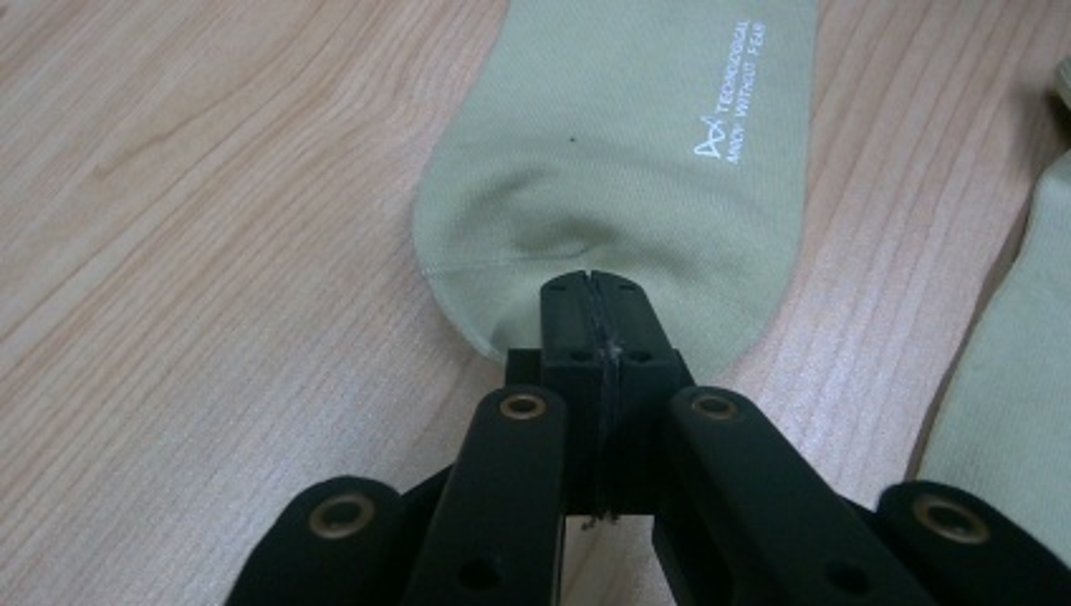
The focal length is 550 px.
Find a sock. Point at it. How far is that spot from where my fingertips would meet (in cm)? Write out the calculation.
Where the fingertips would meet: pixel (582, 339), depth ≈ 11.4 cm
Sock: pixel (620, 160), depth ≈ 10.7 cm
Forward = object depth − fingertip depth = 10.7 − 11.4 = -0.7 cm
Right of the fingertips ≈ 0.7 cm
Down from the fingertips ≈ -3.5 cm
Straight-line distance = √(forward² + right² + down²) = √((-0.7)² + 0.7² + (-3.5)²) = 3.6 cm
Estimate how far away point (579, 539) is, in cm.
10.1
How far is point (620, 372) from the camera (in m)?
0.075
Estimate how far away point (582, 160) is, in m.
0.106
